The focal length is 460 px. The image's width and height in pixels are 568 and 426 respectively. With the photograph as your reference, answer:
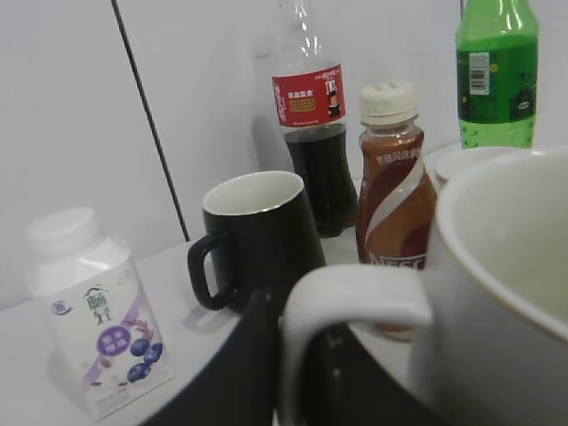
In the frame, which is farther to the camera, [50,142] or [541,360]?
[50,142]

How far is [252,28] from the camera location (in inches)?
18.08

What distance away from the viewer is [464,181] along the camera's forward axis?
0.106 meters

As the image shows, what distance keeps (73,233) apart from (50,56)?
21.1cm

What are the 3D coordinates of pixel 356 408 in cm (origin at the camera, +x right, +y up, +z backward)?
(1.1, -2.9, -6.9)

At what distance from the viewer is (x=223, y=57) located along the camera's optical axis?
45.6 cm

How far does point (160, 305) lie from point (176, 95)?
0.659 feet

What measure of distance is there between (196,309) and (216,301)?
0.053 metres

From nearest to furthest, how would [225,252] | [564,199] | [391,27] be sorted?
[564,199] < [225,252] < [391,27]

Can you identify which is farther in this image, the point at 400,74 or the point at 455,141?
the point at 455,141

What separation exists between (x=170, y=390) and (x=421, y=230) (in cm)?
18.7

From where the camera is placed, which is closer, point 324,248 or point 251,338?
point 251,338

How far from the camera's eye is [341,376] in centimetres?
7.9

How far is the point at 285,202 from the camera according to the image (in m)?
0.326

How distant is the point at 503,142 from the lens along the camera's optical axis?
0.383 m

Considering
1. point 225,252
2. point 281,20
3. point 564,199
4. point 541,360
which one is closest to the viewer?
point 541,360

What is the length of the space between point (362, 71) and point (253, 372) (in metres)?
0.490

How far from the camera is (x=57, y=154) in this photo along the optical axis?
0.419 meters

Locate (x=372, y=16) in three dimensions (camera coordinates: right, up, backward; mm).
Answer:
(97, 217, -507)

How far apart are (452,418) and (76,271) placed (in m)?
0.225

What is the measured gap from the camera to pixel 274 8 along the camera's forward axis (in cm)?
46.3

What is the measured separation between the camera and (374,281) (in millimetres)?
96

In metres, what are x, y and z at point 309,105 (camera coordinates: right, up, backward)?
(0.022, 0.092, -0.394)
